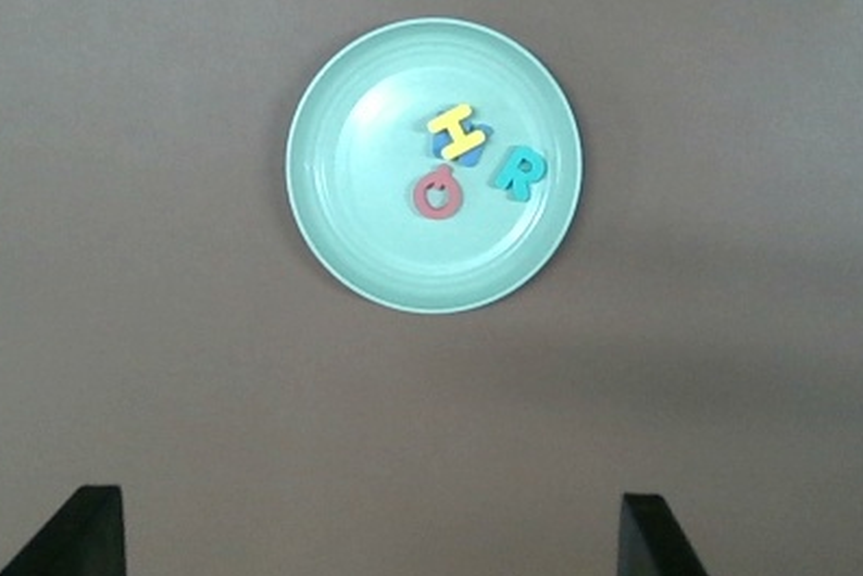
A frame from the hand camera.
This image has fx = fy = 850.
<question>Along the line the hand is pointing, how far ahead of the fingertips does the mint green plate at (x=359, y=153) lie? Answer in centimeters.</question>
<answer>43.2</answer>
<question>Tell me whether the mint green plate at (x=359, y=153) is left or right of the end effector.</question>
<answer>left</answer>
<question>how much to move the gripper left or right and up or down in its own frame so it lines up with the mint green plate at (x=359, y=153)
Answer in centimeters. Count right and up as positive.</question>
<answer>(-3.7, 6.8)</answer>
